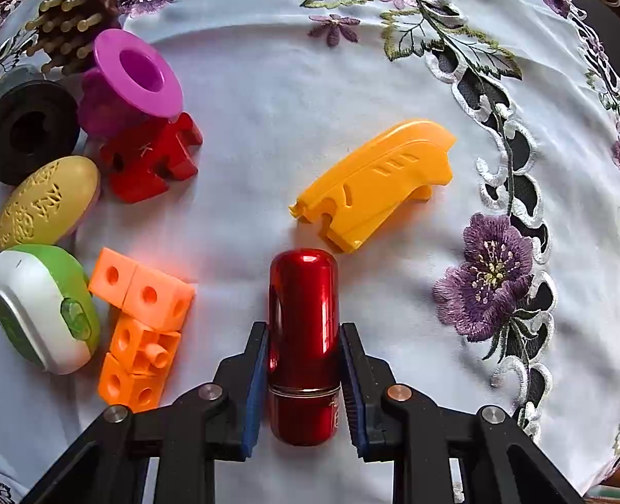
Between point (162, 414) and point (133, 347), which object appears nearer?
point (162, 414)

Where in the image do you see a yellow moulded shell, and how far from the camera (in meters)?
(375, 183), 0.109 meters

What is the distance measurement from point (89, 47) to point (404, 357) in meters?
0.226

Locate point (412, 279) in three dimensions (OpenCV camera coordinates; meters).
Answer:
(0.043, 0.012, 0.128)

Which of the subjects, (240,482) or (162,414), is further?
(240,482)

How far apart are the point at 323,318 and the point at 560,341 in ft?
0.440

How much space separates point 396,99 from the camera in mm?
139

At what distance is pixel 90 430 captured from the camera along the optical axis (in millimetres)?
54

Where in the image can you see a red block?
[149,158]

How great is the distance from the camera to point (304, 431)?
0.329 feet

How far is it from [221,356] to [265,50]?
0.151 m

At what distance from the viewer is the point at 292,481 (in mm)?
114

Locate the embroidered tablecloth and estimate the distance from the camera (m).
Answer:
[283, 137], 0.135 m

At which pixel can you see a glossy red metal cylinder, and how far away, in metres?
[304, 341], 0.105 metres

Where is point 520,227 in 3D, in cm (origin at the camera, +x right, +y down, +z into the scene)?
(10.5, -1.2, 13.2)

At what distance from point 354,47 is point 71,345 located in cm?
19.0

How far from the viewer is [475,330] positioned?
12.5 cm

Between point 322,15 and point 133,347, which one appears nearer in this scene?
point 133,347

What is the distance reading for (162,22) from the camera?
0.458ft

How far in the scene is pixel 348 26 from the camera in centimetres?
14.2

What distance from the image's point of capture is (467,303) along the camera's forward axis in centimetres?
12.6
